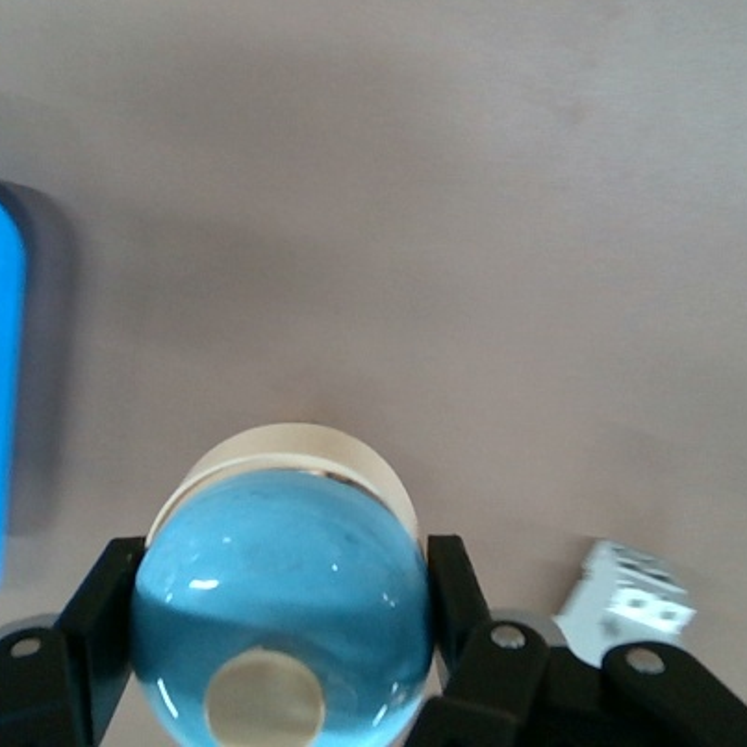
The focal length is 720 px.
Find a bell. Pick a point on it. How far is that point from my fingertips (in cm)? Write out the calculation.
Where the fingertips would meet: at (284, 566), depth ≈ 16.4 cm
Bell: at (282, 590), depth ≈ 12.1 cm
Ahead = object depth - fingertip depth = 12.1 - 16.4 = -4.3 cm
Right of the fingertips ≈ 0.2 cm
Down from the fingertips ≈ -1.1 cm
Distance = √(ahead² + right² + down²) = √((-4.3)² + 0.2² + (-1.1)²) = 4.4 cm
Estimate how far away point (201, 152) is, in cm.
35.9
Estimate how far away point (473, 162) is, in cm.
34.5
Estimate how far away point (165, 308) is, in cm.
38.6
